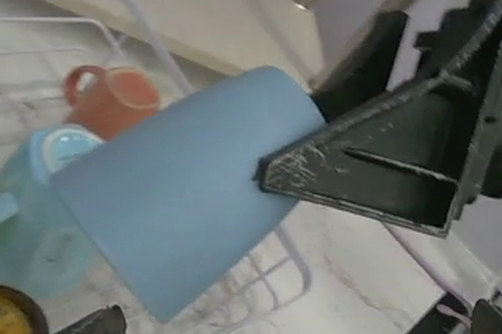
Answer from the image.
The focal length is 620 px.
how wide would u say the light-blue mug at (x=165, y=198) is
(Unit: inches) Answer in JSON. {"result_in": 2.6}
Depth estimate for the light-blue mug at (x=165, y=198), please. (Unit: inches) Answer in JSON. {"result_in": 9.0}
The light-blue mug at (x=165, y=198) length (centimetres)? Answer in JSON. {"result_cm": 10.3}
